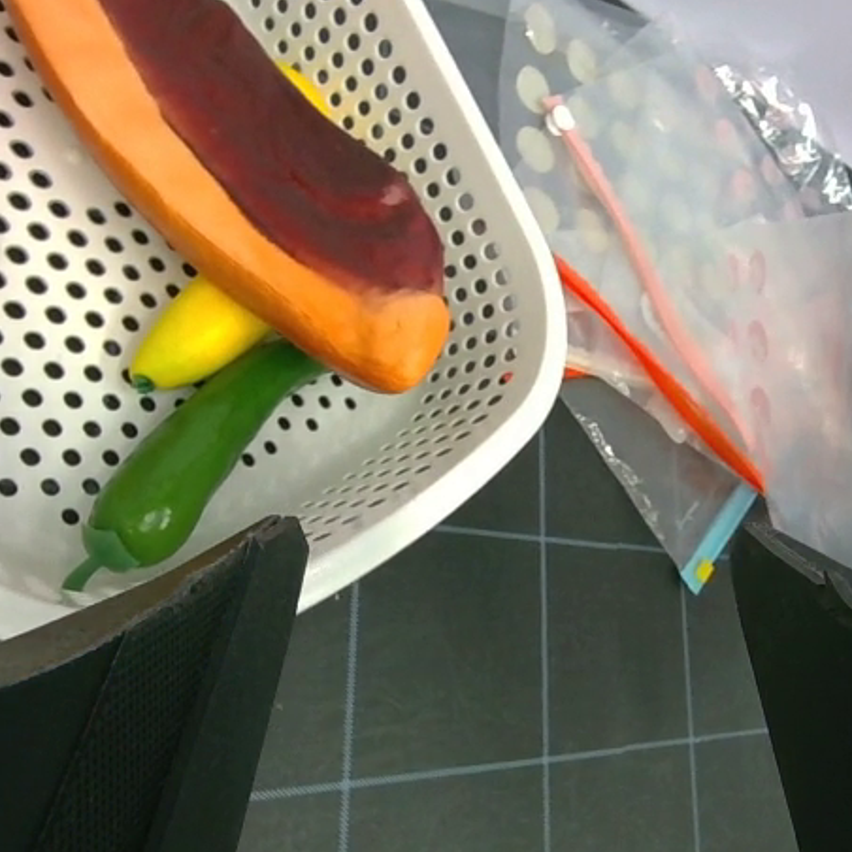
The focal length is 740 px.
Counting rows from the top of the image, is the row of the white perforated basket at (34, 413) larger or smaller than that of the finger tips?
The row number is smaller for the white perforated basket at (34, 413).
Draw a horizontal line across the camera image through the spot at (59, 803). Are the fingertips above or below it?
The fingertips appear above the spot at (59, 803) in the camera image.
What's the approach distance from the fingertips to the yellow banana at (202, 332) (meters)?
That'd be 0.120 m.
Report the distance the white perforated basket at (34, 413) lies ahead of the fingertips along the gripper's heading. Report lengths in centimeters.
Looks like 8.8 cm.
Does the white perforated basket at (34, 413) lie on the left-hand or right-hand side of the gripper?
Looks like left.
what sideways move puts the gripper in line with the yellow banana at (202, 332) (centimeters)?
My estimate is 11.4 cm to the left.
